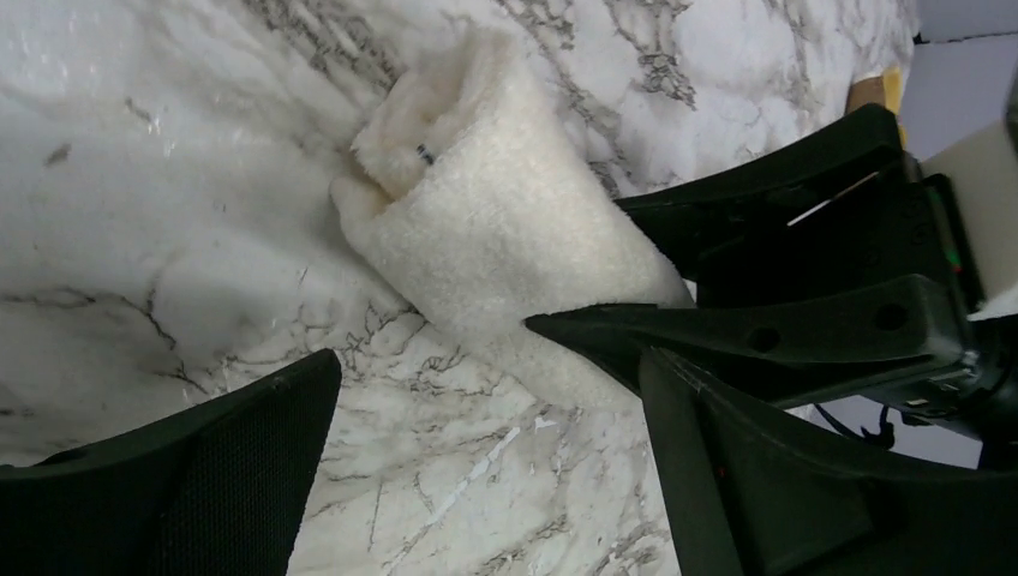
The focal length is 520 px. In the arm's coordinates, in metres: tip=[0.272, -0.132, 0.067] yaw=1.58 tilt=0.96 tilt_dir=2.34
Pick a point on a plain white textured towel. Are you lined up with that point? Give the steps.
Plain white textured towel: at (481, 221)
Spot straight below the gripper: (378, 315)
Offset right in the picture ~ -0.001 m
Offset up in the picture ~ 0.039 m
Picture right, in the arm's axes = (cos(yaw), sin(yaw)) = (cos(1.58), sin(1.58)) = (-0.009, 1.000)
Picture up, in the arm's axes = (-sin(yaw), cos(yaw)) = (-1.000, -0.009)
Move = offset right * picture right + offset up * picture up = -0.001 * (-0.009, 1.000) + 0.039 * (-1.000, -0.009) = (-0.039, -0.001) m
Target = tip + move = (0.272, -0.132) + (-0.039, -0.001) = (0.233, -0.133) m
Distance to move = sqrt((-0.039)**2 + (-0.001)**2) = 0.039 m
Lined up (within 0.02 m)? 0.039 >= 0.02, so no
